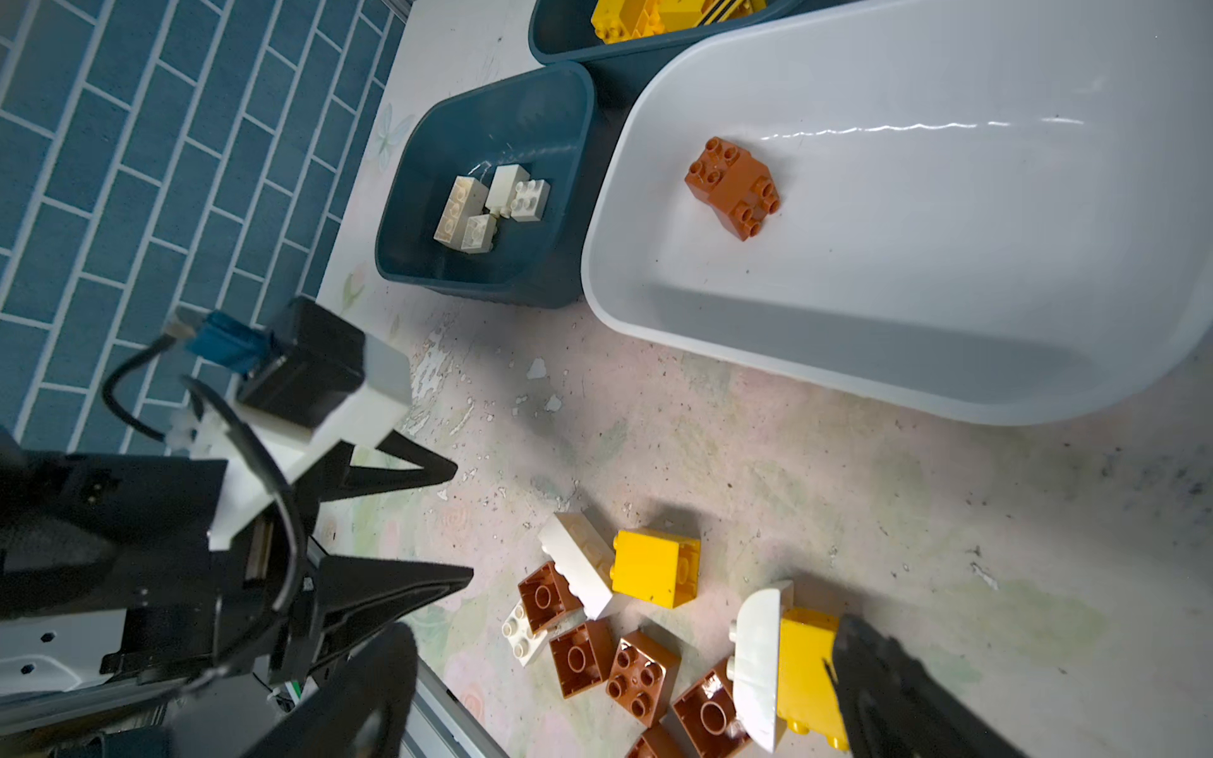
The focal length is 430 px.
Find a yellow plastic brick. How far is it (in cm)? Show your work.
Pixel: (654, 572)
Opposite edges: (615, 560), (697, 577)
Apparent size = sqrt((697 - 615)^2 + (577 - 560)^2) = 84 px
Actual size: about 4.7 cm
Distance from the camera = focal length * actual size / apparent size = 430 * 4.7 / 84 = 24.1 cm
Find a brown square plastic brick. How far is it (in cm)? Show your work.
Pixel: (646, 664)
Opposite edges: (611, 669), (672, 687)
Apparent size = sqrt((672 - 611)^2 + (687 - 669)^2) = 64 px
Actual size: about 3.5 cm
Distance from the camera = focal length * actual size / apparent size = 430 * 3.5 / 64 = 23.5 cm
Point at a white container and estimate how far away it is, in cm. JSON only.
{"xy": [975, 272], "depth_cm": 20.6}
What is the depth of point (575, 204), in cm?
29.1
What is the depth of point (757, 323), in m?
0.259
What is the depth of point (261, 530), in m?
0.161
